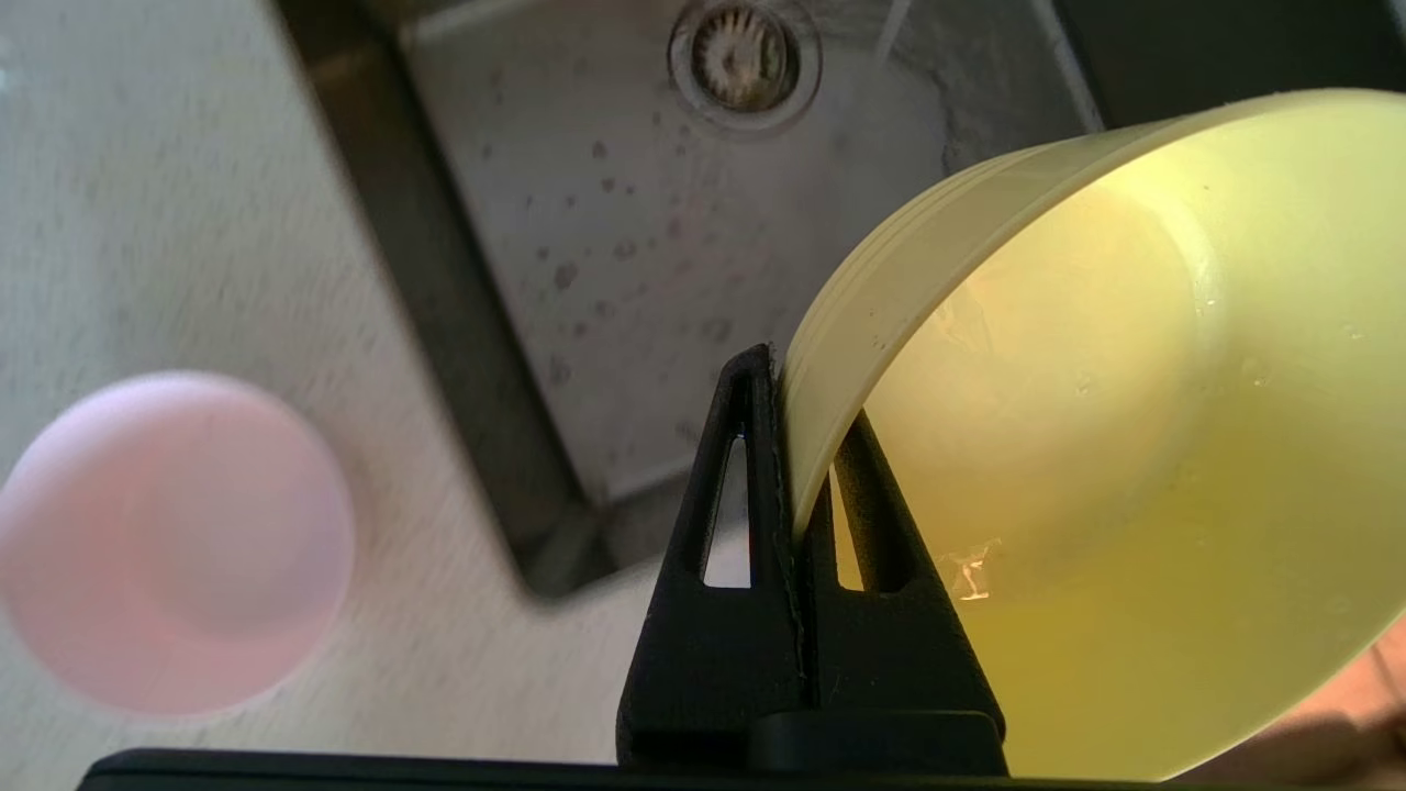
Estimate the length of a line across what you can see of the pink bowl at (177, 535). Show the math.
Physical span ≈ 12.1 cm
Edges: (177, 372), (177, 716)
Apparent span = 716 − 372 = 344 px
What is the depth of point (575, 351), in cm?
52.3
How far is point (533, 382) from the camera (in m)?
0.516
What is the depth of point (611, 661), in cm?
30.5
